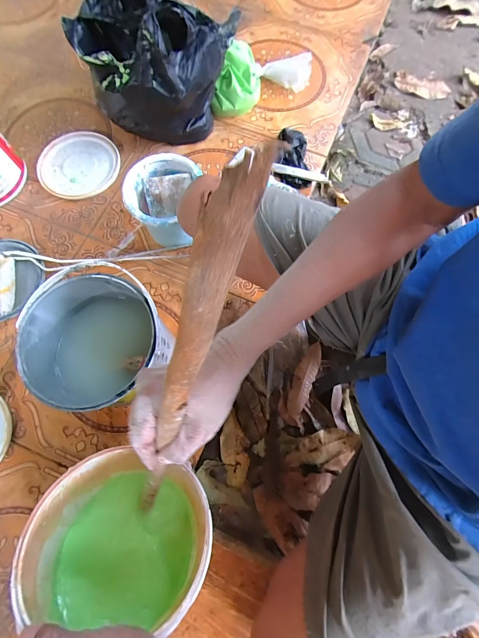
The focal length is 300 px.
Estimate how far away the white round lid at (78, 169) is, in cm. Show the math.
Edge pixels: (36, 165), (120, 165)
Actual size ~ 19.2 cm
Apparent size = 120 - 36 = 84 px
Distance from the camera = focal length * actual size / apparent size = 300 * 19.2 / 84 = 68.6 cm
